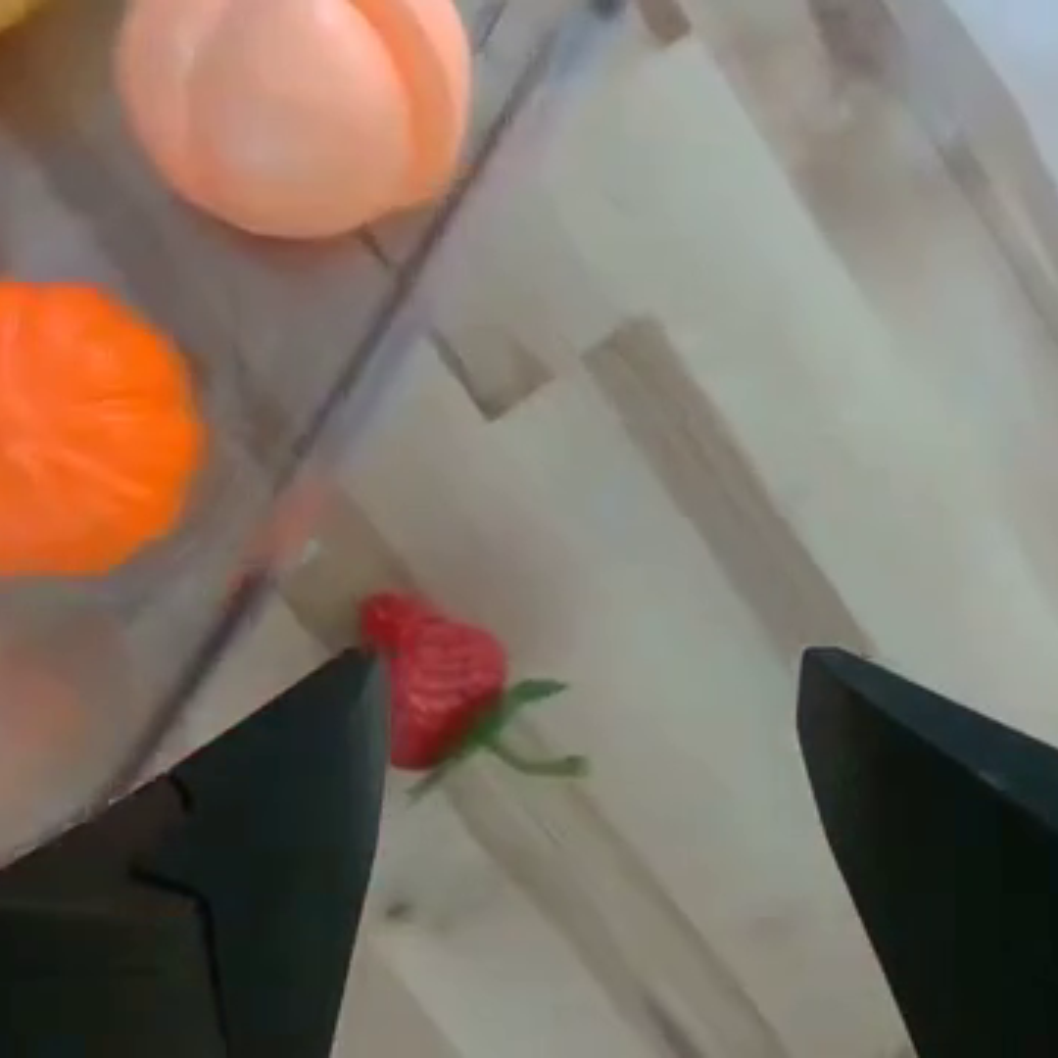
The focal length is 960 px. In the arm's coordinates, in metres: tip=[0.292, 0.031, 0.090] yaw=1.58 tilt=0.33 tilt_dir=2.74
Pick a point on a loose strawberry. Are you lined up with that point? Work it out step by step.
Loose strawberry: at (436, 677)
Spot straight below the gripper: (514, 584)
Offset right in the picture ≈ -0.018 m
Offset up in the picture ≈ -0.015 m
Picture right, in the arm's axes = (cos(yaw), sin(yaw)) = (cos(1.58), sin(1.58)) = (-0.009, 1.000)
Picture up, in the arm's axes = (-sin(yaw), cos(yaw)) = (-1.000, -0.009)
Move = offset right * picture right + offset up * picture up = -0.018 * (-0.009, 1.000) + (-0.015) * (-1.000, -0.009) = (0.015, -0.018) m
New position = tip + move = (0.292, 0.031) + (0.015, -0.018) = (0.307, 0.013) m
Length of the move = sqrt(0.015^2 + (-0.018)^2) = 0.023 m
Lined up (within 0.02 m)? 0.023 >= 0.02, so no
